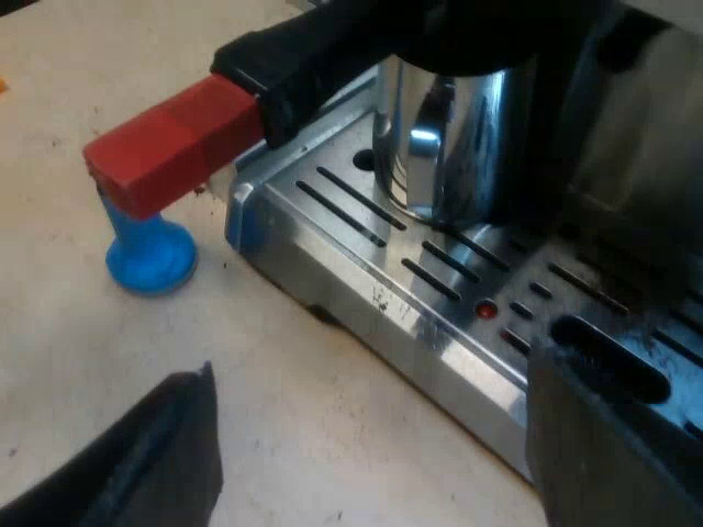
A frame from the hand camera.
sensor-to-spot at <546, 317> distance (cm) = 31.6
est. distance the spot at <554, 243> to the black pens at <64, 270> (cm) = Black pens not visible.
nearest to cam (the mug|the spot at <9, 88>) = mug
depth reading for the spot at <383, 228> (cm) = 35.1
